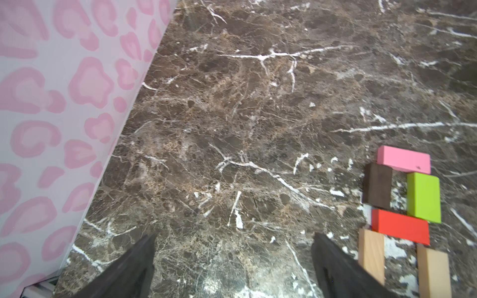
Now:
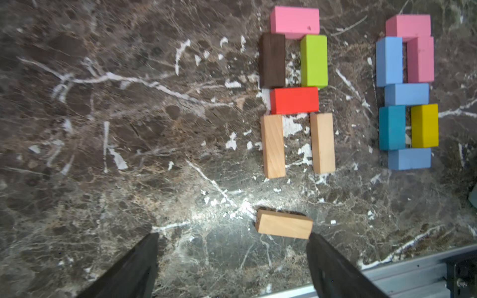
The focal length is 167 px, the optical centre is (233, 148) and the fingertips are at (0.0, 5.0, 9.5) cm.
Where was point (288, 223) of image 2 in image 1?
out of view
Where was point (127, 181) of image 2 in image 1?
[239, 238]
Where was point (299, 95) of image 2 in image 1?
[405, 222]
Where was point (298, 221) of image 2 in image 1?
out of view
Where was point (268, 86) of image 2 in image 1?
[372, 204]
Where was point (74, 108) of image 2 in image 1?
[225, 177]
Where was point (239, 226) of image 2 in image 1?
out of view
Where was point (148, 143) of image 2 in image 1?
[261, 216]
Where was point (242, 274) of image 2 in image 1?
out of view
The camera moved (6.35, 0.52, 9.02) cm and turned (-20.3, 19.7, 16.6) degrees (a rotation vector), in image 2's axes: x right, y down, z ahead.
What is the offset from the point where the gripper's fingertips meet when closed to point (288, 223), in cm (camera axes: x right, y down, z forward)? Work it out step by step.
In image 1: out of view, so can't triangulate
Estimated depth ~ 21.9 cm
Right of the camera ~ 7.2 cm
Down from the camera ~ 9.2 cm
Offset = (right, down, depth) - fingertips = (7.2, 9.2, 21.9) - (0.0, 5.0, 9.5) = (7.2, 4.2, 12.4) cm
Would the fingertips close on that exact spot? no
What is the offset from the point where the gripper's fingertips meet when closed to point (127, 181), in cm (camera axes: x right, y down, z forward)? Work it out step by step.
In image 1: (239, 238)
Lens distortion: small
With the camera's turn undone = (239, 238) rotated by (20.3, -19.7, -16.6) degrees = (198, 176)
Shift in x = 198 - 127 = 71 px
Pixels from centre = 198 - 233 = -35 px
Depth = (focal length * move right - pixels from centre * move ahead) / shift = (167 * 6.35 - (-35) * 9.02) / 71 = (1060.45 - (-315.7)) / 71 = 1376.15 / 71 = 19.4 cm
Right of the camera ~ -12.3 cm
Down from the camera ~ 3.6 cm
Offset = (right, down, depth) - fingertips = (-12.3, 3.6, 19.4) - (0.0, 5.0, 9.5) = (-12.3, -1.4, 9.9) cm
Would the fingertips close on that exact spot? no
